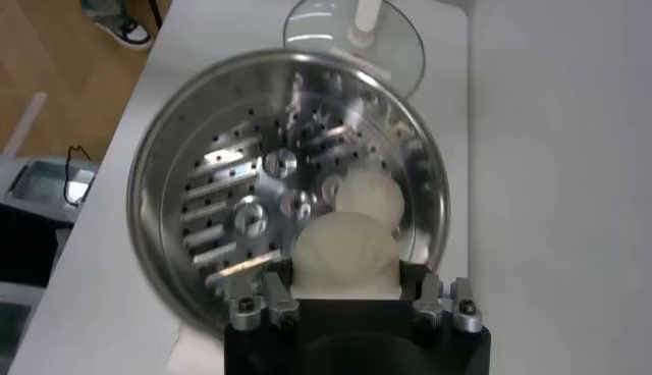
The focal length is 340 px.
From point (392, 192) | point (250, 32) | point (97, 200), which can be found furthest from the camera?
point (250, 32)

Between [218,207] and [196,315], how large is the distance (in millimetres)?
122

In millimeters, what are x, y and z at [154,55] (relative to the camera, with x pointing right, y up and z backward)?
(-308, 238, -588)

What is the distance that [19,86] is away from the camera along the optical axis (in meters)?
1.258

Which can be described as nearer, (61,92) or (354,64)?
(354,64)

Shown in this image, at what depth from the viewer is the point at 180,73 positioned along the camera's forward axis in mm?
583

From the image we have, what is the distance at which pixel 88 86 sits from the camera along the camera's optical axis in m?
1.305

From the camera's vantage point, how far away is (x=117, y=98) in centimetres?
131.2

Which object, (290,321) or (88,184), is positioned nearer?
(290,321)

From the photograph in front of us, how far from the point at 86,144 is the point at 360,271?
1.382 m

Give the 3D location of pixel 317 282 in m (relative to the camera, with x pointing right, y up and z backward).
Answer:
(-0.008, -0.060, -0.221)

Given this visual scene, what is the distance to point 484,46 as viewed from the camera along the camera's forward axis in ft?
2.220

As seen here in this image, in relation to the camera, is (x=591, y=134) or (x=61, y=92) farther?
(x=61, y=92)

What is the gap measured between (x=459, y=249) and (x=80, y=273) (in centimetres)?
56.2

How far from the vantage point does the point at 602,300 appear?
34.5 cm

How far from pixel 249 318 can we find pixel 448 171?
0.531m

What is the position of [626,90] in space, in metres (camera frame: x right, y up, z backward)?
(0.324, 0.111, -0.367)

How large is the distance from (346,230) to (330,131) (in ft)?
0.668

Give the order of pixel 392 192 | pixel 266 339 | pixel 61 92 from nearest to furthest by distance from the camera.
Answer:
pixel 266 339 < pixel 392 192 < pixel 61 92

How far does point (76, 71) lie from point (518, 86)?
154.1 centimetres

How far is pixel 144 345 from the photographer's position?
435 mm

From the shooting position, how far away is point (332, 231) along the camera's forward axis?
9.13 inches

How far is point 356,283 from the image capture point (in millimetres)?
218
